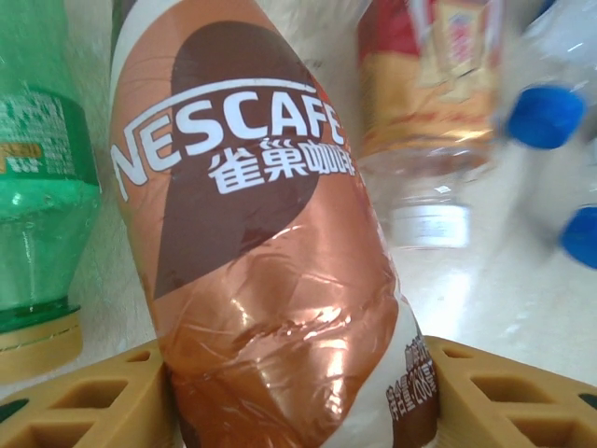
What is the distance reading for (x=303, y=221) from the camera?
67 millimetres

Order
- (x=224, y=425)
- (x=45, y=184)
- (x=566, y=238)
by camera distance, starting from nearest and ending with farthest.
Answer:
(x=224, y=425) → (x=45, y=184) → (x=566, y=238)

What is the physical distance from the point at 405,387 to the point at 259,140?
0.053 meters

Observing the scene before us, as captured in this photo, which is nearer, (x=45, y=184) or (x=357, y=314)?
(x=357, y=314)

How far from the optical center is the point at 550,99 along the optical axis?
0.562 ft

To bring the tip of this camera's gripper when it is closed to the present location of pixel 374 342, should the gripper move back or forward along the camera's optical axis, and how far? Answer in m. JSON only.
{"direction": "back", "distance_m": 0.029}

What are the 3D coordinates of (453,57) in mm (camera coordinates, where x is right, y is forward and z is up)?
(61, 138, 63)

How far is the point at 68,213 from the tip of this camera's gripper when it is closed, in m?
0.091

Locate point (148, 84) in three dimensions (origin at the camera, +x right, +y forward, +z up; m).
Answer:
(-0.029, 0.072, 0.027)

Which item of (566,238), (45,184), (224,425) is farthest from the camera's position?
(566,238)

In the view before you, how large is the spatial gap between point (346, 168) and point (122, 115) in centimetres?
4.8

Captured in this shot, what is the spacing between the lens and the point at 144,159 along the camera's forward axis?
71 mm

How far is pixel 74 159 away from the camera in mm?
124

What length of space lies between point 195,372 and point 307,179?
4.0cm

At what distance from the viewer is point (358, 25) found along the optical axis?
6.86 inches

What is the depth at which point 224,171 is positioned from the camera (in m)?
0.067

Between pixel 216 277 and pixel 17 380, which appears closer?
pixel 216 277

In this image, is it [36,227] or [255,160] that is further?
[36,227]

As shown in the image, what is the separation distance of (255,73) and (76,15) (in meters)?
0.154

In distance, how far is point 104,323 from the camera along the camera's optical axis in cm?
15.5

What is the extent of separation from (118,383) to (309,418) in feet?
0.129

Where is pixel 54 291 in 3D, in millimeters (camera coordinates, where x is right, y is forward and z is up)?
(-87, 130, -25)

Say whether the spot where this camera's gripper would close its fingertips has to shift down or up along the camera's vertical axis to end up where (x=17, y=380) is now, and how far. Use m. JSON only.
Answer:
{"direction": "down", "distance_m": 0.018}

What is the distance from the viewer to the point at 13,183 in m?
0.109

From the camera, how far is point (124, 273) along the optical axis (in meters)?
0.160

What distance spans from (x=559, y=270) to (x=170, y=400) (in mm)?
214

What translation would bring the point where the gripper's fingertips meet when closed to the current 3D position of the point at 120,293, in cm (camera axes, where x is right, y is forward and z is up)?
(-7.7, 6.5, 0.3)
